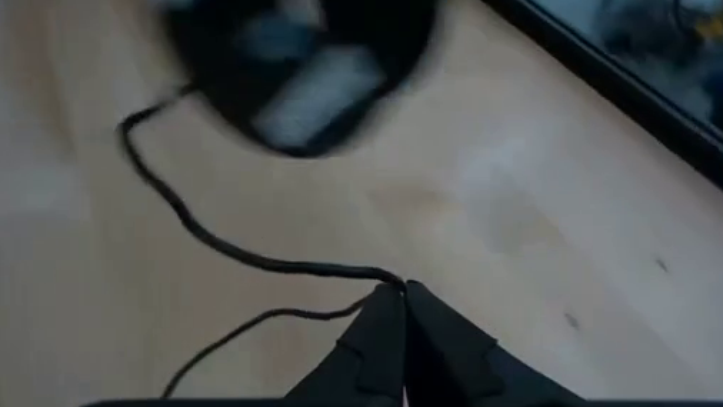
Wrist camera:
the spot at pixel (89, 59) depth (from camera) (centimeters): 29.0
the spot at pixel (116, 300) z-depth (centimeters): 18.7
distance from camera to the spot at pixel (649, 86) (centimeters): 32.9
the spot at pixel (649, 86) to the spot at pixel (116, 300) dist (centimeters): 35.5
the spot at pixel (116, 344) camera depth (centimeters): 17.5
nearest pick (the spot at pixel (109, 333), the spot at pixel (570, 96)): spot at pixel (109, 333)
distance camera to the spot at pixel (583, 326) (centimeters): 20.9
